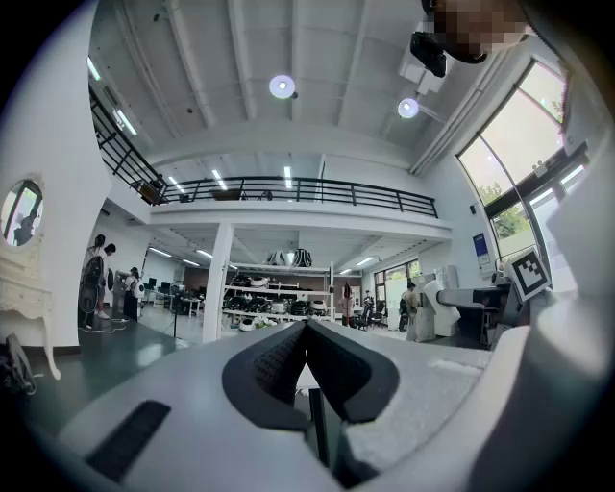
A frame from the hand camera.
the point at (391, 134) z distance from camera	3.69 m
d(the point at (216, 254), the point at (254, 246))	2.23 m
real distance the point at (190, 187) to the point at (438, 211)	6.85 m
the point at (259, 213) distance to camera	2.69 m
estimated depth of the point at (190, 187)	3.08 m
